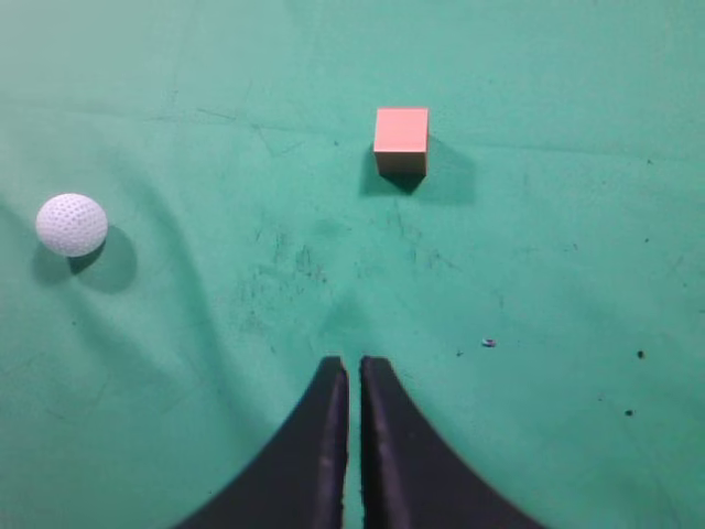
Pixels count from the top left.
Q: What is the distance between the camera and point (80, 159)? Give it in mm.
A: 392 millimetres
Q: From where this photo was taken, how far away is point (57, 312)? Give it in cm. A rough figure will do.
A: 35 centimetres
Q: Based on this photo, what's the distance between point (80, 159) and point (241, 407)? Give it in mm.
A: 220 millimetres
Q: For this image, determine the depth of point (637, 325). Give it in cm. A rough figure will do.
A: 29 centimetres
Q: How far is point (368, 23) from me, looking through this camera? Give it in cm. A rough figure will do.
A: 39 centimetres
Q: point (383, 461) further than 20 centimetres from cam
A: no
